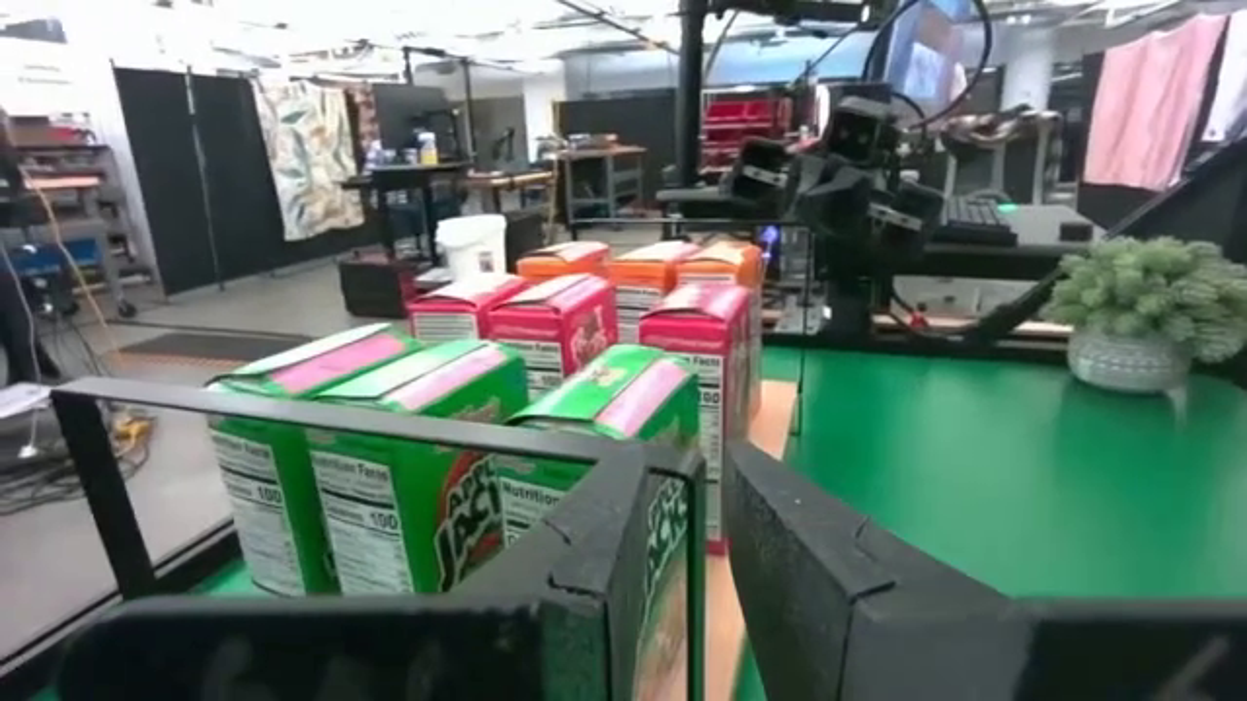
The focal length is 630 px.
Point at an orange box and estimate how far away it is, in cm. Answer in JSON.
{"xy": [566, 259], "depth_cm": 43.6}
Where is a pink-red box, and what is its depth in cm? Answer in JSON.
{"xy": [449, 314], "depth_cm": 32.8}
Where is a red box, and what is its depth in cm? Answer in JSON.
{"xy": [556, 322], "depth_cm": 30.6}
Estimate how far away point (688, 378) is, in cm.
25.5
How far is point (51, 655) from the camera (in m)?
0.314
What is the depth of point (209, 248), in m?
5.090
